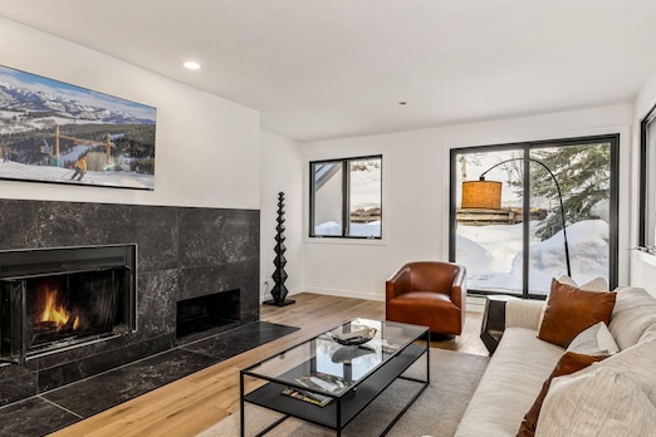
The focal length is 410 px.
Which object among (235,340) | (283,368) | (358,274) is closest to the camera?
(283,368)

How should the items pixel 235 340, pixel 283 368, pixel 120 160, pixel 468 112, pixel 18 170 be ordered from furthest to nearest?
pixel 468 112 > pixel 235 340 > pixel 120 160 > pixel 18 170 > pixel 283 368

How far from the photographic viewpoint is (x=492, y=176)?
5470 mm

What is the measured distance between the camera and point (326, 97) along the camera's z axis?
14.4 ft

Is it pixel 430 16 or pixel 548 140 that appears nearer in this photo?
pixel 430 16

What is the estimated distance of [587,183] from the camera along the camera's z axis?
494 centimetres

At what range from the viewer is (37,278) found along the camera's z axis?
109 inches

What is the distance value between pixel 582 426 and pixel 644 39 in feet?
10.3

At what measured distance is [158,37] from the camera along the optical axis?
2.95m

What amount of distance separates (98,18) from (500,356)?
10.9 ft

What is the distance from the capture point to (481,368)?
3.34 meters

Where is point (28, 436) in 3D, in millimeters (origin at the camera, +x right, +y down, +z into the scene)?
(-1670, 1214, 2224)

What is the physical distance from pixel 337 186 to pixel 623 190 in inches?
147

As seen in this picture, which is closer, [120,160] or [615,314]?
[615,314]

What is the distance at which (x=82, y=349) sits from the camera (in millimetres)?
3046

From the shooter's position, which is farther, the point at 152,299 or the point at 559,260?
the point at 559,260

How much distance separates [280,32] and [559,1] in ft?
5.75

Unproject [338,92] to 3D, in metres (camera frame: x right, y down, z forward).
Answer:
(0.11, -1.29, 4.21)

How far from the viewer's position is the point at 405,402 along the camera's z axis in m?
2.69

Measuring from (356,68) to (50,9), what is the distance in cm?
222

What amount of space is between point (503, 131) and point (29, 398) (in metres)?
5.52

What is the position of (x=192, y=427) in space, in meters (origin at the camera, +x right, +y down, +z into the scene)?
(-0.79, 1.22, 2.35)

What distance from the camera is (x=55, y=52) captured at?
292 centimetres
